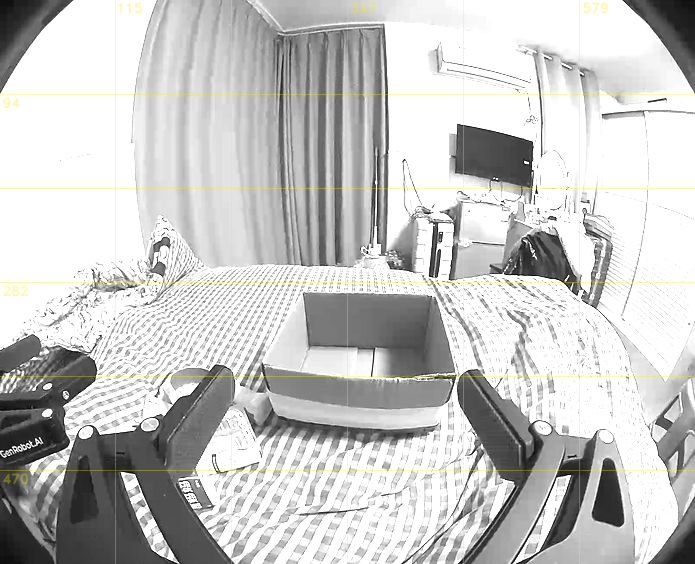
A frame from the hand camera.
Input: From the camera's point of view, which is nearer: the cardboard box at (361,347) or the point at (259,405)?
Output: the point at (259,405)
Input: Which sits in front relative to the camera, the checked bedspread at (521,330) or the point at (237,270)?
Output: the checked bedspread at (521,330)
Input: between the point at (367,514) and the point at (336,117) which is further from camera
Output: the point at (336,117)
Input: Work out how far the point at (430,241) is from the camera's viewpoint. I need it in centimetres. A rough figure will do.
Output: roughly 180 cm
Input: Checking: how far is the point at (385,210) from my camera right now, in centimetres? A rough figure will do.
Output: roughly 220 cm
